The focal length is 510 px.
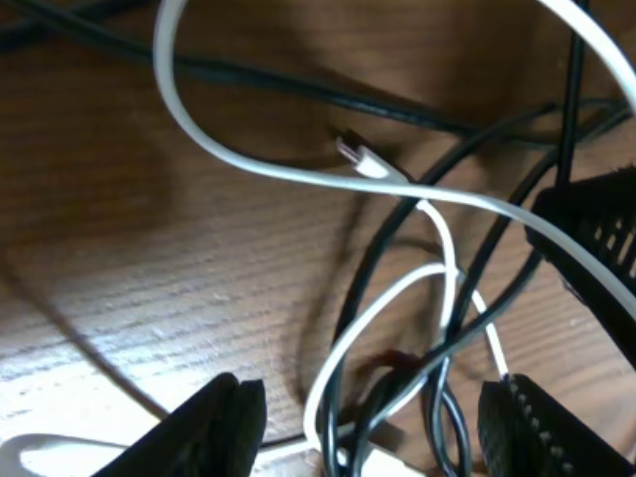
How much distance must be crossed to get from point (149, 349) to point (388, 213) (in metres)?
0.075

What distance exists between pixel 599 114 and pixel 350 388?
0.450 ft

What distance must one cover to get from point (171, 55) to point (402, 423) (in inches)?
5.22

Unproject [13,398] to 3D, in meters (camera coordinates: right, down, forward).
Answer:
(-0.068, 0.036, 0.123)

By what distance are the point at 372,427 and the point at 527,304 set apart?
77 millimetres

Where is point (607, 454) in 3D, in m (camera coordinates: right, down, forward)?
(0.038, 0.028, 0.063)

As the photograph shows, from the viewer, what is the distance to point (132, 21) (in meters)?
0.117

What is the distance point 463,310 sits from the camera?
16.3 cm

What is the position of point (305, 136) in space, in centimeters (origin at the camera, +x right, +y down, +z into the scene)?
(-0.3, -2.8, 13.9)

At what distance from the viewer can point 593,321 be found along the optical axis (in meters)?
0.205

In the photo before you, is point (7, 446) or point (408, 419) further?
point (408, 419)

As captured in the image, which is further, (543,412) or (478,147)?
(478,147)

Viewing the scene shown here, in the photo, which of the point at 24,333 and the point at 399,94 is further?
the point at 399,94

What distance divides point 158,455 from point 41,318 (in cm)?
6.9

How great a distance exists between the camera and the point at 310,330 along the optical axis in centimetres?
15.1

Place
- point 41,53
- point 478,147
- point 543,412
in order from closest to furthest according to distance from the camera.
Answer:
point 543,412 < point 41,53 < point 478,147

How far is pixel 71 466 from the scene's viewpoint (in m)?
0.131

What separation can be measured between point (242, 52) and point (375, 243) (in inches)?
2.50

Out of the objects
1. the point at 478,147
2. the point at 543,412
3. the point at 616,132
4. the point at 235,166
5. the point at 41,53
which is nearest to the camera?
the point at 543,412

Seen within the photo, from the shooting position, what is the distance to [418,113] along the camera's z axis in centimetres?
14.9

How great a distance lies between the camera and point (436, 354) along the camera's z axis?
158 millimetres

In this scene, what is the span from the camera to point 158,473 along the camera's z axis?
0.214 feet

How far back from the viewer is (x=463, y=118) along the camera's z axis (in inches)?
6.23
